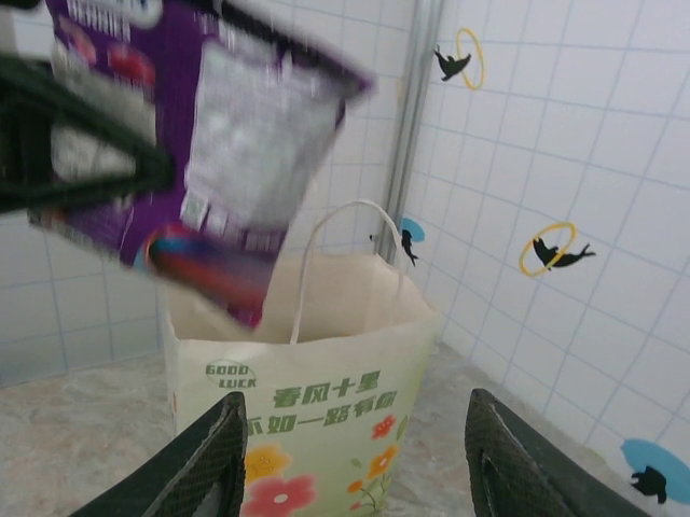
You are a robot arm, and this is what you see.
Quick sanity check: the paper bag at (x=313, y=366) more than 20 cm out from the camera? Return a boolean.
True
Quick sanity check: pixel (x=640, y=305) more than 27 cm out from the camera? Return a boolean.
True
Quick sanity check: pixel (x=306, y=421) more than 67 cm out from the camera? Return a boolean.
False
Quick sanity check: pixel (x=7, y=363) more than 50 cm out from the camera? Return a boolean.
True
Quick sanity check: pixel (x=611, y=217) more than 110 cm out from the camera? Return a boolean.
False
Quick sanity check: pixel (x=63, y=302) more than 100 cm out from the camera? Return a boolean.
False
